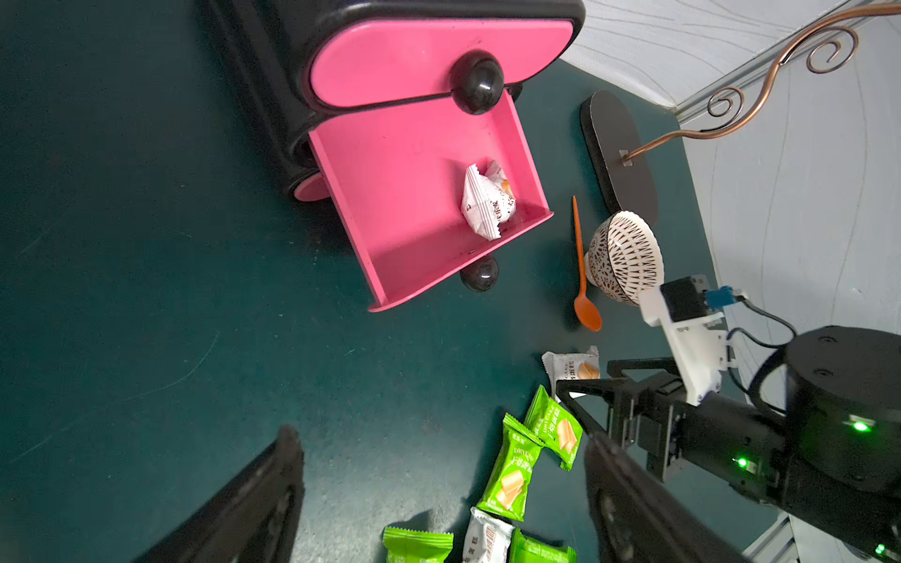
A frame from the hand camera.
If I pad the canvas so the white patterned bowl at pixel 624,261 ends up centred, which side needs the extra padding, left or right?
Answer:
right
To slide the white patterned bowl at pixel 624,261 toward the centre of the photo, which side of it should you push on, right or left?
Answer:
right
